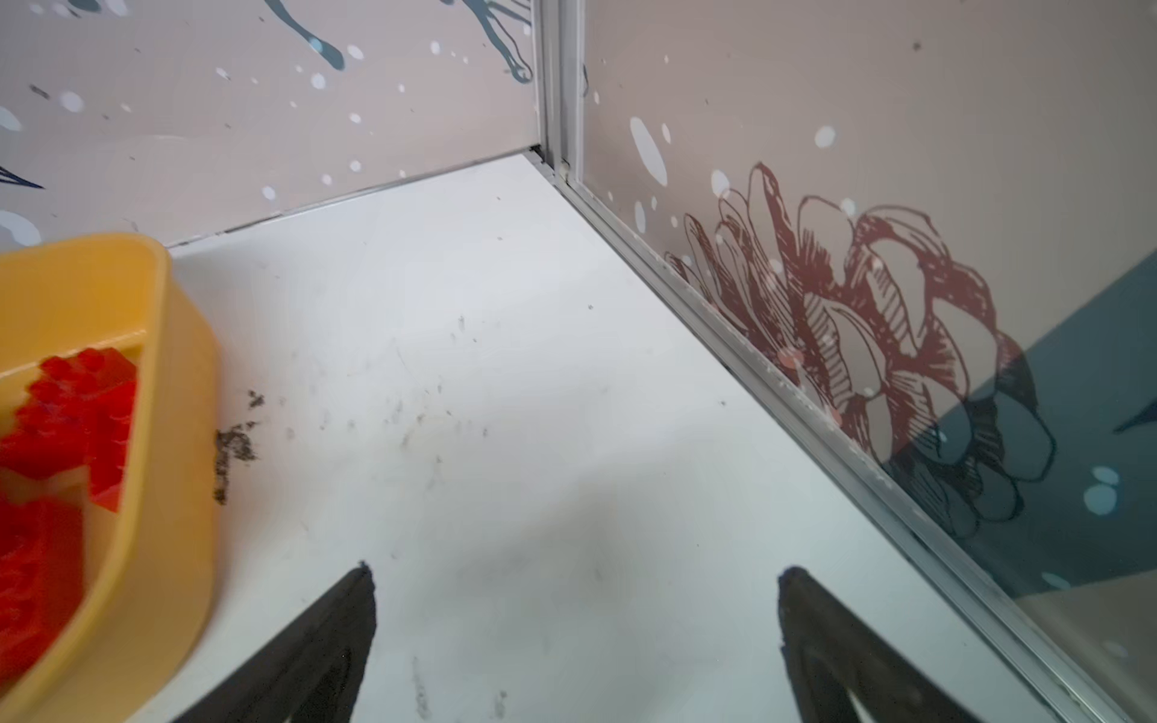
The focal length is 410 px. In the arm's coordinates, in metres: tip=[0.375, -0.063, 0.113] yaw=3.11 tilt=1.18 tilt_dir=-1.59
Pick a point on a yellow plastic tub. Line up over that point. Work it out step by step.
Yellow plastic tub: at (138, 591)
Going straight down, the gripper lands at: (577, 651)
Gap right in the picture ≈ -0.148 m
Gap up in the picture ≈ 0.010 m
Picture right, in the arm's axes = (cos(yaw), sin(yaw)) = (cos(3.11), sin(3.11)) = (-1.000, 0.032)
Picture up, in the arm's axes = (-sin(yaw), cos(yaw)) = (-0.032, -1.000)
Move = gap right × picture right + gap up × picture up = -0.148 × (-1.000, 0.032) + 0.010 × (-0.032, -1.000) = (0.148, -0.015) m
Goal = tip + move = (0.375, -0.063) + (0.148, -0.015) = (0.523, -0.078) m
Distance to move = √(0.148² + (-0.015)²) = 0.149 m
Lined up before moving (within 0.02 m)? 0.149 ≥ 0.02, so no
